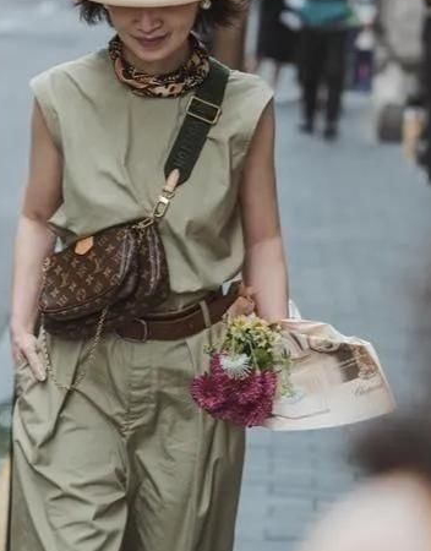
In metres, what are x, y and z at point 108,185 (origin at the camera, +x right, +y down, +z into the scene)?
(-0.20, -0.17, 3.69)

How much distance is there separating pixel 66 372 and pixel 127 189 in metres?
0.37

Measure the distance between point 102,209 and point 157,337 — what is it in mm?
268

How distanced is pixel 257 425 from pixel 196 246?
0.35m

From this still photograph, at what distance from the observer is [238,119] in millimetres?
3761

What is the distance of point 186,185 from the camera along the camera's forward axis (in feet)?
12.1

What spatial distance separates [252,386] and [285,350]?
0.12m

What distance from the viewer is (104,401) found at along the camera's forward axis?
148 inches

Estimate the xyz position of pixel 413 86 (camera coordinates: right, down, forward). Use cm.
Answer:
(172, -164, 1717)

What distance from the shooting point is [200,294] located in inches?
148

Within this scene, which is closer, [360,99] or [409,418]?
[409,418]

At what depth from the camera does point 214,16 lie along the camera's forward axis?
3.95 m

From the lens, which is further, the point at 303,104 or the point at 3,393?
the point at 303,104

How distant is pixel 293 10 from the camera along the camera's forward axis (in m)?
17.0

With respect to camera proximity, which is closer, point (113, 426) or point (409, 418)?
point (409, 418)

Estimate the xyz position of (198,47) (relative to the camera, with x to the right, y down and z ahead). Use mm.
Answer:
(-32, -441, 3832)

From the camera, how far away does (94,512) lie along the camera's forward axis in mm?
3676

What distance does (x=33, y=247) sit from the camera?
3941 millimetres

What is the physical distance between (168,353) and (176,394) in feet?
0.27

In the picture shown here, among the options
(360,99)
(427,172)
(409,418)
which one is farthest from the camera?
(360,99)

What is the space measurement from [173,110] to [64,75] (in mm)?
221

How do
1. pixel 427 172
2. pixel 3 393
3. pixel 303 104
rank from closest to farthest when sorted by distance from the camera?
pixel 3 393
pixel 427 172
pixel 303 104

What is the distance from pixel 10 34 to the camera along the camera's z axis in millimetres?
26966
